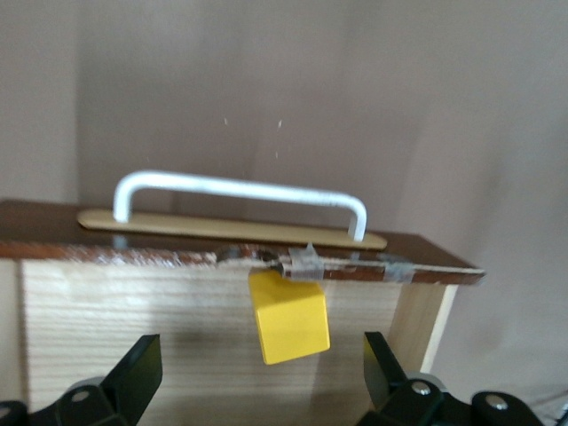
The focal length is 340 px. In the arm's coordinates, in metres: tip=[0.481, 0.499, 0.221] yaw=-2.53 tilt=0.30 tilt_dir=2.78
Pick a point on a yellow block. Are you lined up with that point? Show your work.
Yellow block: pixel (288, 317)
Going straight down, the gripper lands at: (238, 197)
Error right in the picture: about 0.022 m
Error up in the picture: about -0.029 m
Picture right, in the arm's axes = (cos(yaw), sin(yaw)) = (cos(-2.53), sin(-2.53)) = (-0.819, -0.574)
Picture up, in the arm's axes = (-sin(yaw), cos(yaw)) = (0.574, -0.819)
Move = error right * picture right + error up * picture up = 0.022 * (-0.819, -0.574) + (-0.029) * (0.574, -0.819) = (-0.035, 0.011) m
Target = tip + move = (0.481, 0.499) + (-0.035, 0.011) = (0.446, 0.510) m
Distance to move = sqrt((-0.035)^2 + 0.011^2) = 0.037 m
Lined up (within 0.02 m)? 0.037 >= 0.02, so no
